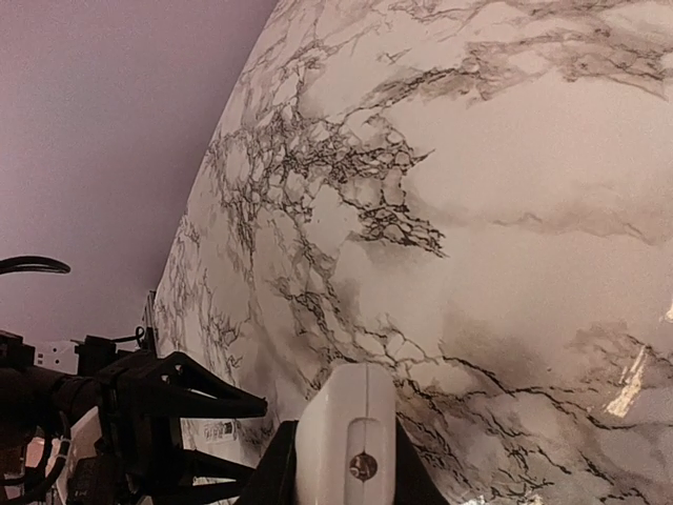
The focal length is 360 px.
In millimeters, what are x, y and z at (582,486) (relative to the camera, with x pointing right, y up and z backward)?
(86, -80, -84)

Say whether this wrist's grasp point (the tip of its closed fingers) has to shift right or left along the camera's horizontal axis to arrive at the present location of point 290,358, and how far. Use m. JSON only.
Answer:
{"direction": "left", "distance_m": 0.028}

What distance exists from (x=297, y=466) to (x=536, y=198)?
12.8 cm

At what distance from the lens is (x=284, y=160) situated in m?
0.33

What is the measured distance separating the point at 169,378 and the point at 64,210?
57.9 centimetres

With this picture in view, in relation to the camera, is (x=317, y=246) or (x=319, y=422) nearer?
(x=319, y=422)

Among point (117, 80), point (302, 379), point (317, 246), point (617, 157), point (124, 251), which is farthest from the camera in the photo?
point (124, 251)

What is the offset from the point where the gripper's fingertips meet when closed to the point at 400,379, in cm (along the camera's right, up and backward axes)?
(3.2, -1.0, -6.9)

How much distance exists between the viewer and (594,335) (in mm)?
98

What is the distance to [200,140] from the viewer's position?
66.3cm

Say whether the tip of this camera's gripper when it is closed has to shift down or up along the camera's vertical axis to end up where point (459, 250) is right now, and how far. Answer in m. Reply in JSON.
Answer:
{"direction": "up", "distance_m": 0.051}

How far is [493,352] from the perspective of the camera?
0.13 metres

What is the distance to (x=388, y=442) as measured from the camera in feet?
0.22

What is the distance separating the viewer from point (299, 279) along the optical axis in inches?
9.98

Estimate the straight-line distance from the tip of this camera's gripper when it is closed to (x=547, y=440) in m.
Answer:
0.08

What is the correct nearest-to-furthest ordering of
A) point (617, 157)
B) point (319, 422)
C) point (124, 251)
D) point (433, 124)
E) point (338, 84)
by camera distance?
point (319, 422)
point (617, 157)
point (433, 124)
point (338, 84)
point (124, 251)

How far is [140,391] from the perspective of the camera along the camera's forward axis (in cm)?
17.6

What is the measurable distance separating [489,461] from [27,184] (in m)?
0.79

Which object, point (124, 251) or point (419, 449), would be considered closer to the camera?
point (419, 449)

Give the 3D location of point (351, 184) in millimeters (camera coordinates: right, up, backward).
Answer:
(15, 42, -232)

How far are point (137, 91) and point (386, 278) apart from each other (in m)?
0.63

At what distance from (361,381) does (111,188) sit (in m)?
0.71

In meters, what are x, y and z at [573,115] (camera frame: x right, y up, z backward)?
(0.102, 0.056, -0.119)

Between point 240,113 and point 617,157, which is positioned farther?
point 240,113

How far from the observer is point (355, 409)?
0.225ft

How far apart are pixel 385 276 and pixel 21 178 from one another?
71.2 cm

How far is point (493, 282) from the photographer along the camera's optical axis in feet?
0.45
